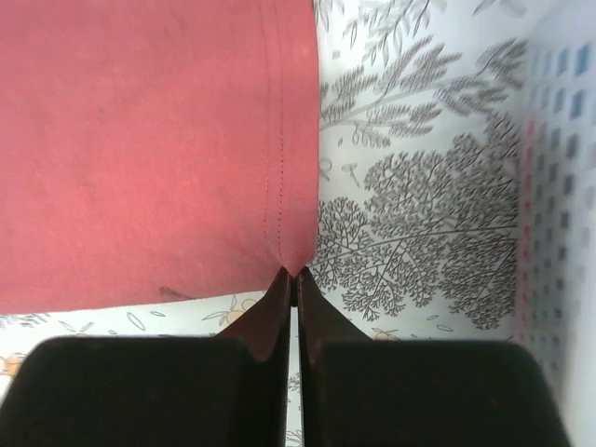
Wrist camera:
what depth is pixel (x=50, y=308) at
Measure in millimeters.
It's about 194 mm away.
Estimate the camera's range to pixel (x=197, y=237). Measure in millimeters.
Pixel (x=197, y=237) sits about 173 mm away.
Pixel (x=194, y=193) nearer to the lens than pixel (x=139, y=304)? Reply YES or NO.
YES
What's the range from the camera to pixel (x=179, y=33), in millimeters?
Looks like 144 mm.
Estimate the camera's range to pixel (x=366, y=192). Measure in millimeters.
I'd say 166 mm.
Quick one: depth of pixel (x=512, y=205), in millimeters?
Approximately 166 mm.
